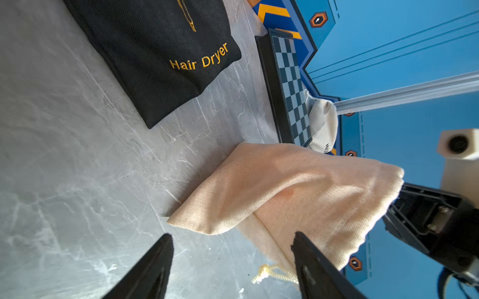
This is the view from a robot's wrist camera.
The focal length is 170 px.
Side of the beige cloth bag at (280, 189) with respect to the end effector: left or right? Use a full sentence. The beige cloth bag at (280, 189) is positioned to the gripper's right.
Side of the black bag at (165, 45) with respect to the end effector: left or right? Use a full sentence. The black bag at (165, 45) is positioned to the gripper's left.
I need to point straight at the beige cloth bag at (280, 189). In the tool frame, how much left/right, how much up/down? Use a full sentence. The alignment correction needed for the beige cloth bag at (280, 189) in gripper coordinates is 0.048m right and 0.027m down.
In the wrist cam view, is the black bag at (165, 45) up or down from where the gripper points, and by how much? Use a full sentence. Relative to where the jaws point in the wrist view, the black bag at (165, 45) is 0.099m up.
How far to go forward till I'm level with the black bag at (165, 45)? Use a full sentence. The forward distance from the fingertips along the approach axis to the black bag at (165, 45) is 0.153m.
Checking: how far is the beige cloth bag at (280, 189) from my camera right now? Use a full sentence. Measured from the camera, the beige cloth bag at (280, 189) is 0.174m away.
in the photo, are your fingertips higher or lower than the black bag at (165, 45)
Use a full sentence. In the photo, the fingertips appear lower than the black bag at (165, 45).
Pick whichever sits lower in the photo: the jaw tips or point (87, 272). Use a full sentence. In the photo, point (87, 272) appears lower than the jaw tips.
